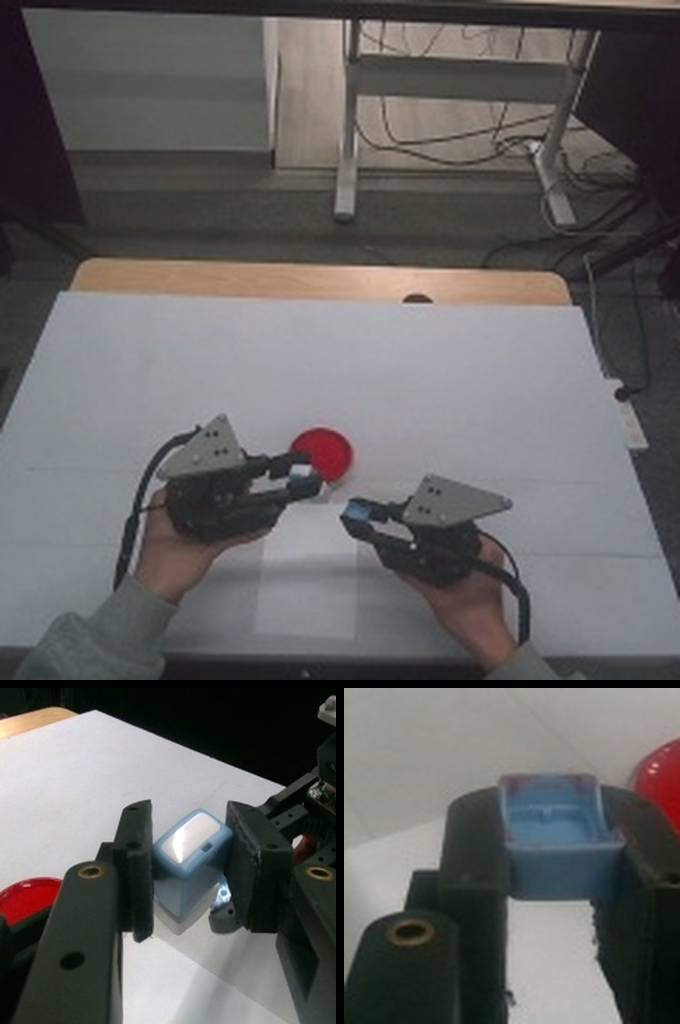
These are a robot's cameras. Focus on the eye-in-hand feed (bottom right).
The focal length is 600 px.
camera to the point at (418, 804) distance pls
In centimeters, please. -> Approx. 22.5 centimeters
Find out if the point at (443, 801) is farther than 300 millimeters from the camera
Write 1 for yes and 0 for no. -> 0
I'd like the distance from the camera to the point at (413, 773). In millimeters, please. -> Approx. 237 millimeters
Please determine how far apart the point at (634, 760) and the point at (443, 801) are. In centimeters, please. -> Approx. 8.1 centimeters
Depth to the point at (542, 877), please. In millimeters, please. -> Approx. 88 millimeters
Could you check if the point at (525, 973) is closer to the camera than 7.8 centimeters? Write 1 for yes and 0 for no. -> 0
